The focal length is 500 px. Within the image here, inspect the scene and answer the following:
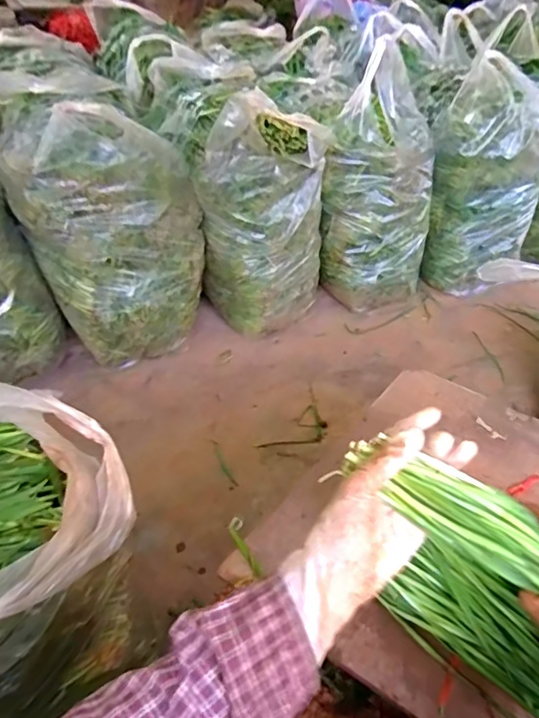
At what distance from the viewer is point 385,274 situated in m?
1.382

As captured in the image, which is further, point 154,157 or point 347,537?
point 154,157

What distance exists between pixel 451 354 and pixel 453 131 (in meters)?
0.546

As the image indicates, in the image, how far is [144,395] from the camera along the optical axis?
1216 mm

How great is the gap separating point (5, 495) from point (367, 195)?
1046 mm

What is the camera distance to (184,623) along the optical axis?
1.030ft

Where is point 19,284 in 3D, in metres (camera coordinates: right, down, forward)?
(-0.508, -0.141, 1.142)

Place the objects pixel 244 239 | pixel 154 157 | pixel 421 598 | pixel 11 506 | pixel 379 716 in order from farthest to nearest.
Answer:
pixel 244 239 → pixel 154 157 → pixel 379 716 → pixel 11 506 → pixel 421 598

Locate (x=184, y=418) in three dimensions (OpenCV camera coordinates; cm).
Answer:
(-18.6, 14.3, 115.8)

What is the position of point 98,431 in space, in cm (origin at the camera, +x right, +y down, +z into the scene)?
(-17.0, 7.8, 52.6)

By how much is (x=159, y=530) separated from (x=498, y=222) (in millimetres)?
1194

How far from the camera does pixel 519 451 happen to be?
0.588 meters

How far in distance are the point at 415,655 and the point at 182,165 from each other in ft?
3.329

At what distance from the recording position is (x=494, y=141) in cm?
125.9

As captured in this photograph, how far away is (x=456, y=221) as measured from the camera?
1.393 metres

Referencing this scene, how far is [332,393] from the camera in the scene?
3.906 ft

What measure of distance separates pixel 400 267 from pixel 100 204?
75.1 cm

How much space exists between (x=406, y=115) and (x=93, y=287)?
0.833 meters

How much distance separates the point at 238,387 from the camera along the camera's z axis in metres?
1.238

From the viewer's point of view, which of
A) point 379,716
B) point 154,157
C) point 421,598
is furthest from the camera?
point 154,157

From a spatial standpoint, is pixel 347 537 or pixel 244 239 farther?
pixel 244 239

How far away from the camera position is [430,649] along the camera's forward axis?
15.76 inches

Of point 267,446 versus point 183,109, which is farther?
point 183,109
